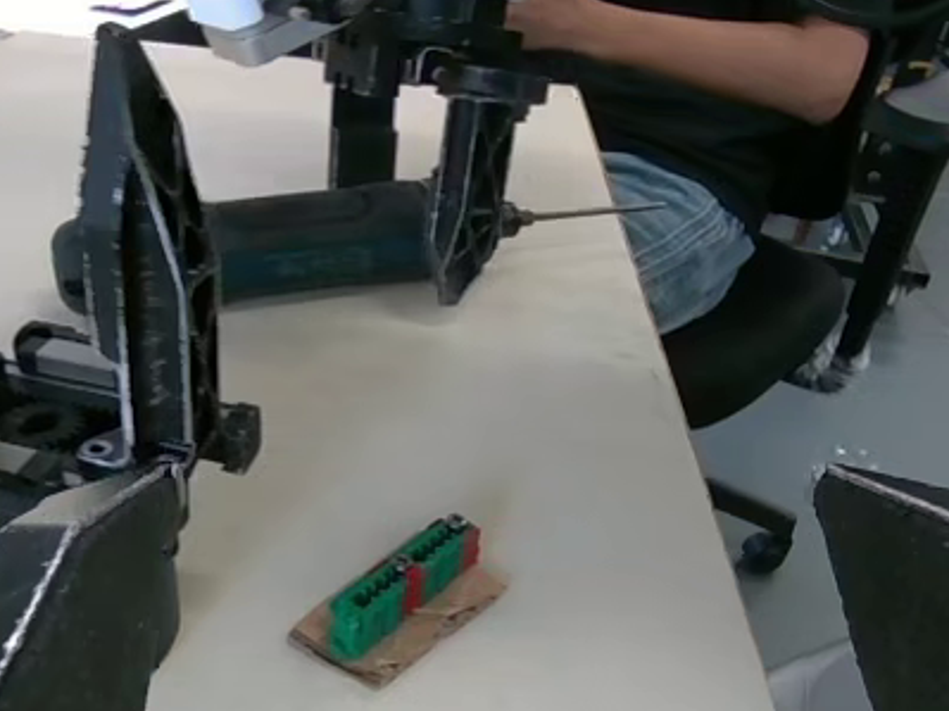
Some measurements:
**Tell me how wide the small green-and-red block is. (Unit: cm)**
1.5 centimetres

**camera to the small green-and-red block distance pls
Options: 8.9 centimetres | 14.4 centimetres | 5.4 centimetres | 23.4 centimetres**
23.4 centimetres

